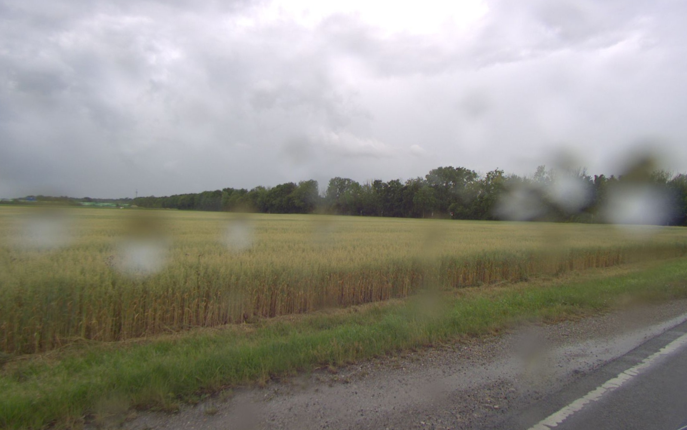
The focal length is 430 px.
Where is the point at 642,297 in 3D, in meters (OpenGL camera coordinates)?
(5.79, -1.54, -8.25)

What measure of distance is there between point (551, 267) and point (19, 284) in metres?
14.6

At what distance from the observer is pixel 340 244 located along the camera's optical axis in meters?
11.9

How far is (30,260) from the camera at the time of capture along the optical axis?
6.91 m

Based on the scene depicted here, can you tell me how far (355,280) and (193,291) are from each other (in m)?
3.62

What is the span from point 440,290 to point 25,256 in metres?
8.64

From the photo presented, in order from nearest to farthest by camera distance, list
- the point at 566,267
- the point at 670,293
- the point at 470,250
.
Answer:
the point at 670,293
the point at 470,250
the point at 566,267

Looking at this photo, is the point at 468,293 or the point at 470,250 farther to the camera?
the point at 470,250

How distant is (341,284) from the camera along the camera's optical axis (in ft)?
29.7

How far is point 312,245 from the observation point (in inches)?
465

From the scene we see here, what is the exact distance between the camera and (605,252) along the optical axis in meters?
17.9

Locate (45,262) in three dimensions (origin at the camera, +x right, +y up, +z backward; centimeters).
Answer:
(-471, -72, -673)

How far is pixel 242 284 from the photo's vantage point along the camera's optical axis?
7.32 m

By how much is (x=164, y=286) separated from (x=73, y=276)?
1223 mm

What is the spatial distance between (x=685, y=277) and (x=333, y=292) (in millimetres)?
9130

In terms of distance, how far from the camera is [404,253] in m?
10.7

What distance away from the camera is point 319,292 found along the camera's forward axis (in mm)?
8438

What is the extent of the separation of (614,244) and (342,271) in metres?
15.3

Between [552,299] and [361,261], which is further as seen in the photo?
[361,261]

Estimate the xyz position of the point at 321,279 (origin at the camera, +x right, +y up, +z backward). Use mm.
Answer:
(-460, -1271, -8686)

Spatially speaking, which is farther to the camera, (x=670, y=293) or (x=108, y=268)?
(x=670, y=293)

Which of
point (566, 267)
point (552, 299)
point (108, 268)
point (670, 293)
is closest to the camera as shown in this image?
point (108, 268)

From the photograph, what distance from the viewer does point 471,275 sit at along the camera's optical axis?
11523mm
